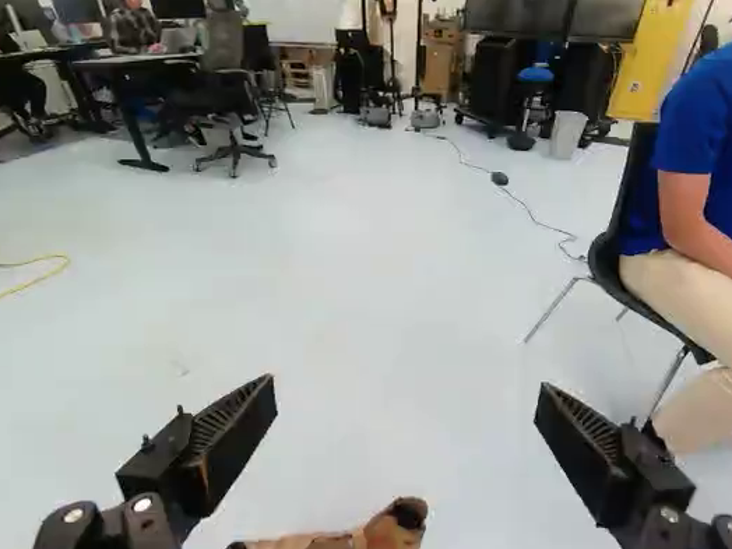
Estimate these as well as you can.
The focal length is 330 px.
**What distance is the surface at column 471, row 470 from the camera at?**
0.85 meters

**Point to a black chair, then give the depth in m. Don't guess: give 'not visible' if it isn't shown.**
column 609, row 260, 0.92 meters

